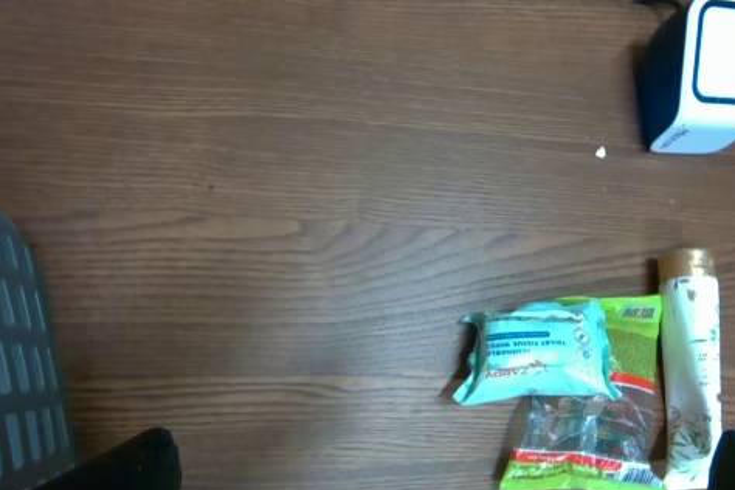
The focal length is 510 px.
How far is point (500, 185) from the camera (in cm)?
45.5
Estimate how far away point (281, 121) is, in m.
0.417
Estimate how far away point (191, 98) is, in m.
0.403
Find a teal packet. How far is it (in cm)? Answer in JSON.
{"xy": [538, 355], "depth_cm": 38.1}
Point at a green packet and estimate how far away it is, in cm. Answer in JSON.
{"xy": [591, 434], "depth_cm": 40.9}
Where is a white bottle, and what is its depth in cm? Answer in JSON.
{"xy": [690, 289], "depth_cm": 43.4}
